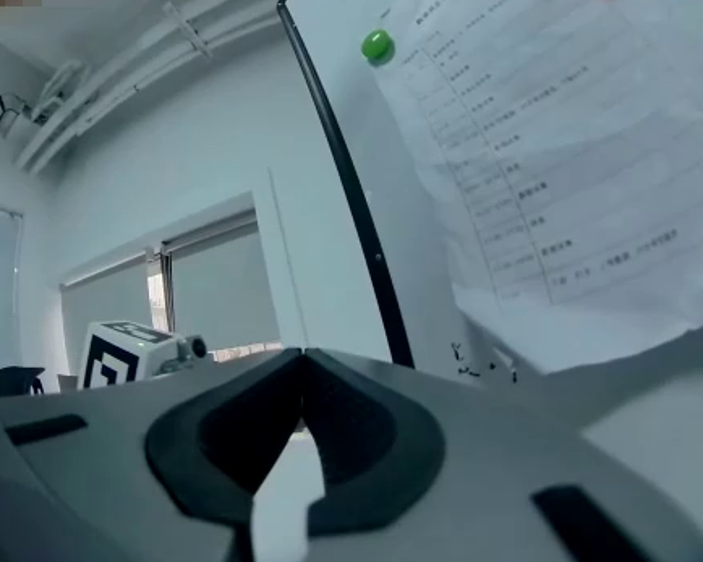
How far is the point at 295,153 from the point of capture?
1013 mm

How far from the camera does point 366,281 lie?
99.9 centimetres

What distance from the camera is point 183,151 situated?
1.05 meters

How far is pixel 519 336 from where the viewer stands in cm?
11.5

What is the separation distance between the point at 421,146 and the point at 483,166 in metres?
0.05

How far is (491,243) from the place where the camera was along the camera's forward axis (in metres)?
0.13

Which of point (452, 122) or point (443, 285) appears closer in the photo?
point (452, 122)

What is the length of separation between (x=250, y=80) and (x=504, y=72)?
1.52 metres

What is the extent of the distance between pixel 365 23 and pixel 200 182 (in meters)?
1.23

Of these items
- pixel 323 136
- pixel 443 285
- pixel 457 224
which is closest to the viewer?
pixel 457 224

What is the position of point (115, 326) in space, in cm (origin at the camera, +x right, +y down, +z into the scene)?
(-19.4, 4.9, 15.1)

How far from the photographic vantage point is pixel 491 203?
0.436 ft

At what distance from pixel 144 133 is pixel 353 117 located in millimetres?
1824

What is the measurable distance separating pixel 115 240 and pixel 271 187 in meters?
1.13

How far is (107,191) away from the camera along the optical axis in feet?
3.61

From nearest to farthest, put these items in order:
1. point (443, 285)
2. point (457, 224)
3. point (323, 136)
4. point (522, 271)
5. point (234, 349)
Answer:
point (522, 271), point (457, 224), point (443, 285), point (323, 136), point (234, 349)

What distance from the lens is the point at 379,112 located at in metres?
0.18

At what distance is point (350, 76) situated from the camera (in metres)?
0.19

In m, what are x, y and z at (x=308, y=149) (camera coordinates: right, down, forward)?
(-0.183, -0.603, 1.009)

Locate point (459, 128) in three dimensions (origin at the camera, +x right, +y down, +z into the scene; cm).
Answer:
(7.6, -9.6, 14.1)

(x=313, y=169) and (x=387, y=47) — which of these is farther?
(x=313, y=169)

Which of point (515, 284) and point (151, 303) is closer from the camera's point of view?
point (515, 284)

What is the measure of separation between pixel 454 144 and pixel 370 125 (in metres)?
0.09
